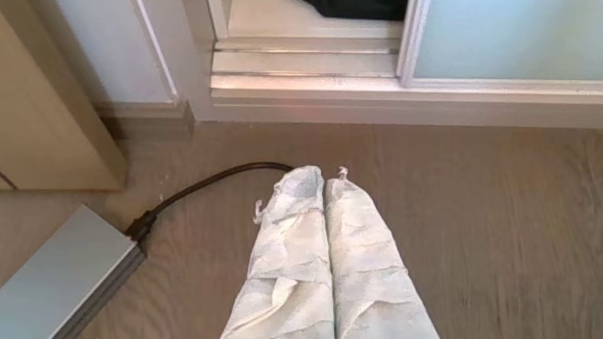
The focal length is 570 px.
Q1. What distance is the point at (542,18) from the camera at (inches)? No need to be exact. Tell me briefly.
A1. Around 27 inches.

Q2. Tell me how far into the scene the point at (573,96) sits, measured from the camera. Give it in inches. No need to be exact. Tell me briefly.
A2. Somewhere near 32 inches.

Q3. Looking at this photo, what's the depth of the point at (533,59) (inches)? No need to be exact. Tell me briefly.
A3. Approximately 30 inches.

Q4. What is the depth value of the point at (408,62) (inches)? No need to be exact. Tell me briefly.
A4. Roughly 30 inches from the viewpoint.

Q5. How far away does the point at (10,216) sit from the point where this was shot (inches)? No need to be exact. Tell me briefly.
A5. About 32 inches.

